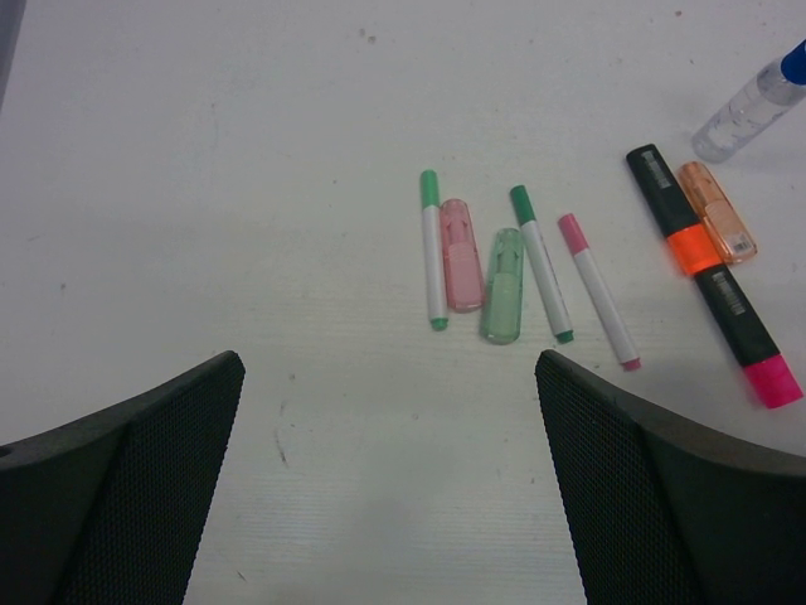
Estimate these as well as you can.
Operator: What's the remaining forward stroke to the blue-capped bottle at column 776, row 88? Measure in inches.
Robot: 8.8 in.
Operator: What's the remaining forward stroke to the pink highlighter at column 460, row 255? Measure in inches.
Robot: 7.3 in.
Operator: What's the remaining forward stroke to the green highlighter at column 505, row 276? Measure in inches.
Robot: 6.8 in.
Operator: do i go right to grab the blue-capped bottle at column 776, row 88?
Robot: Yes.
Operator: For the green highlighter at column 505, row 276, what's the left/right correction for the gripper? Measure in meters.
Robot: 0.078 m to the right.
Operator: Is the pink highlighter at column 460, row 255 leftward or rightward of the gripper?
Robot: Right.
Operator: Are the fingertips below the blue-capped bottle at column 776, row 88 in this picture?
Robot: Yes.
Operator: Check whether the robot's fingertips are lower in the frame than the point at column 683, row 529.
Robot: No.
